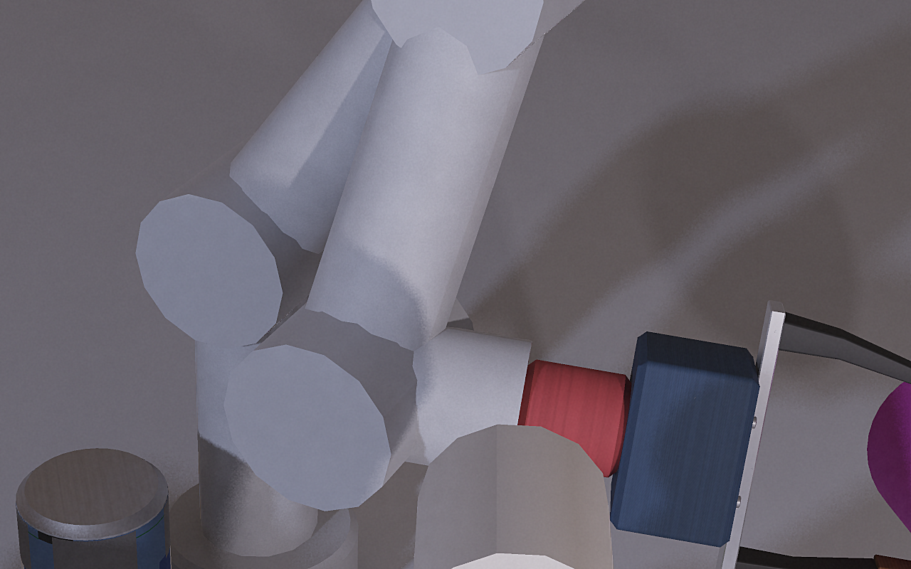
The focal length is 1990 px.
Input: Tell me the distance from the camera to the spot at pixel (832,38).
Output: The spot at pixel (832,38) is at a depth of 167.6 centimetres.
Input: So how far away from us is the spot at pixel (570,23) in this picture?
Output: The depth of the spot at pixel (570,23) is 168.3 centimetres.
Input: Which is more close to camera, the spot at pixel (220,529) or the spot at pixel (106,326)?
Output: Looking at the spot at pixel (220,529) and the spot at pixel (106,326), the camera sits closer to the spot at pixel (220,529).
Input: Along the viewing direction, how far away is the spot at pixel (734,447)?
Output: The distance from the camera to the spot at pixel (734,447) comes out to 79.4 centimetres.
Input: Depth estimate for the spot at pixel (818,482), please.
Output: The range from the camera to the spot at pixel (818,482) is 111.0 centimetres.
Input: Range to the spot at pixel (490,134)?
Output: The picture puts the spot at pixel (490,134) at a depth of 79.2 centimetres.
